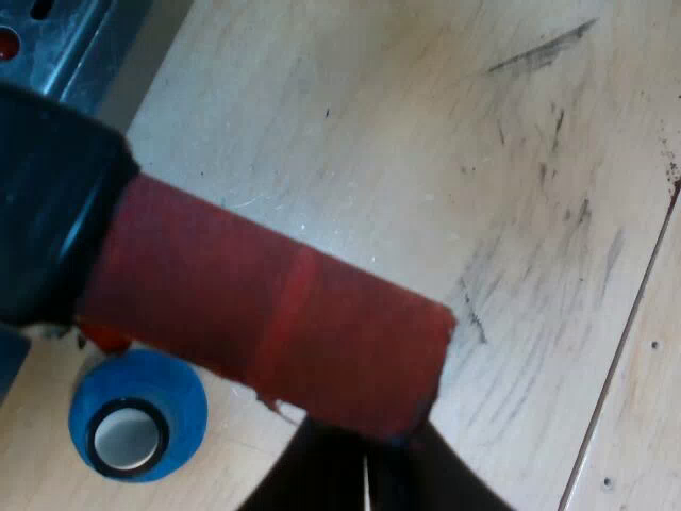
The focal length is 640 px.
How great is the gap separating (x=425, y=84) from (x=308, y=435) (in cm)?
24.1

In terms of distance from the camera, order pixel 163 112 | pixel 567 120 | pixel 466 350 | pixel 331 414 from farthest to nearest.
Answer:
pixel 567 120 > pixel 466 350 > pixel 163 112 > pixel 331 414

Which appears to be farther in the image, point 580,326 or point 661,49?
point 661,49

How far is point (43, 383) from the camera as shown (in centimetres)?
24.8

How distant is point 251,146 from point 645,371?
8.43 inches

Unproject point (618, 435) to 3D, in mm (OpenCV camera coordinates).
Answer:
(127, 77, 306)

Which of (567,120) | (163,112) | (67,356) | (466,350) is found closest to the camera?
(67,356)

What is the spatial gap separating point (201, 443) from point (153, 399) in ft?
0.23

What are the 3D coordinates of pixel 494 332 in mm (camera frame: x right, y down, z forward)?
(67, 28, 297)

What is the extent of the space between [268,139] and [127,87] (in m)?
0.07

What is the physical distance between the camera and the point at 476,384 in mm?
292

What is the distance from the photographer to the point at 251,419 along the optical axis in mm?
266

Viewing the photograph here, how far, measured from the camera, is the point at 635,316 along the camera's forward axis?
31.6 centimetres

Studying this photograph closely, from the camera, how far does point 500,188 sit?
12.05 inches

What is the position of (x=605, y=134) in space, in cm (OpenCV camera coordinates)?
(12.8, -6.9, 32.4)

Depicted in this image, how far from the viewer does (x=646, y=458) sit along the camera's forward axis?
0.31 metres

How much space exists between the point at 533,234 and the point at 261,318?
0.837 feet

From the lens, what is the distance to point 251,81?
28.3 centimetres

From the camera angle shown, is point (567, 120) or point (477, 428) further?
point (567, 120)

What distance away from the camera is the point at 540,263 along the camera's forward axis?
12.08 inches

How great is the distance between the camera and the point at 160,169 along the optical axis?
268 millimetres

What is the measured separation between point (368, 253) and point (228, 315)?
8.48 inches

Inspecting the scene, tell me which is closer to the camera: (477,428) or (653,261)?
(477,428)
